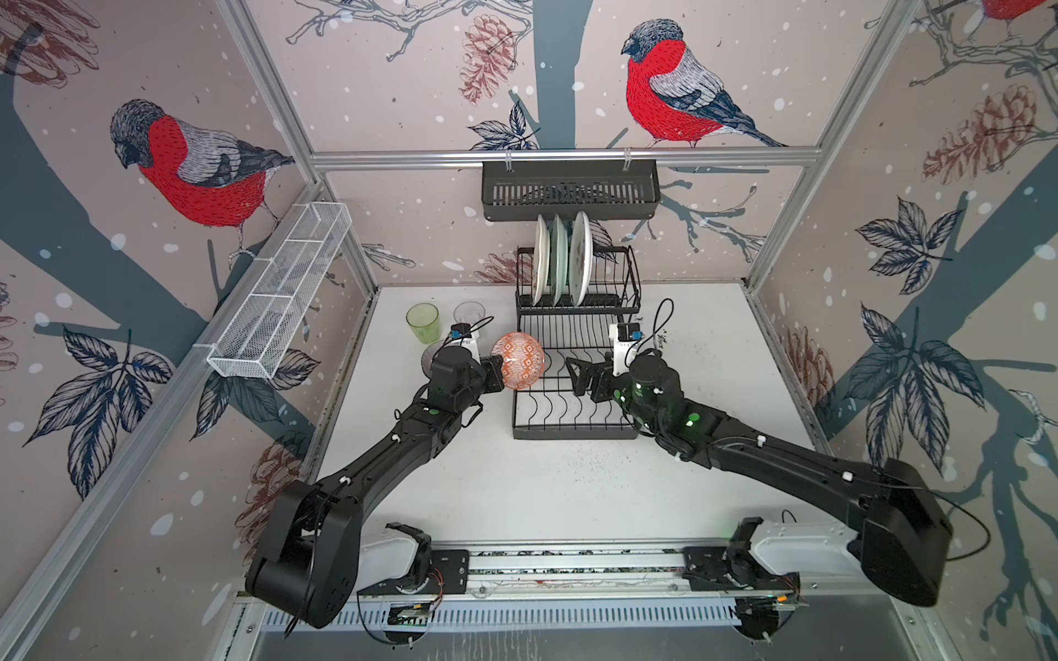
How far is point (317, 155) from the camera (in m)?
0.94
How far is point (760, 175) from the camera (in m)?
1.01
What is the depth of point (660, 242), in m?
1.17
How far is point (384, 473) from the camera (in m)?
0.50
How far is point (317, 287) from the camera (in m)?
0.81
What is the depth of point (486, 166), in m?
0.93
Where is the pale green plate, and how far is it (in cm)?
(559, 246), 77.9 cm
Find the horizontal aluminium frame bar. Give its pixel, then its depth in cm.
(319, 158), 94.4 cm
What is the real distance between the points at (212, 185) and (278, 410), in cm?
45.6
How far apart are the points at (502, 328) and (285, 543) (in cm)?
76.0
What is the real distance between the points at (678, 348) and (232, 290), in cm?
100.9
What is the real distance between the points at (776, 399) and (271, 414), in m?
1.15
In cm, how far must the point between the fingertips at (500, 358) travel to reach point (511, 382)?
6.0
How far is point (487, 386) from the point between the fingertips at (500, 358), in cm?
10.5
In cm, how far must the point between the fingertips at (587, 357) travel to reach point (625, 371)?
10.6
